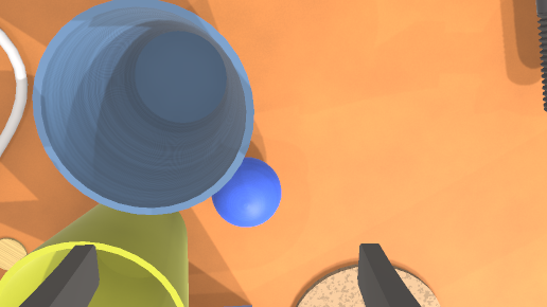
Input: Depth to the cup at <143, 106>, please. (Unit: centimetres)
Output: It's about 27.5cm away.
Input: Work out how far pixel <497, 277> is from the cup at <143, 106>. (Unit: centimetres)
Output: Roughly 24.9cm.
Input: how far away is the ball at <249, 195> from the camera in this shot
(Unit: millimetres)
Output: About 259mm.
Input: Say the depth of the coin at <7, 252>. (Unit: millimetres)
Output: The coin at <7, 252> sits about 303mm away.
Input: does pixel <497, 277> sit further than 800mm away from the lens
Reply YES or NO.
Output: NO
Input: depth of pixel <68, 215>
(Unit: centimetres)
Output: About 30.0cm.
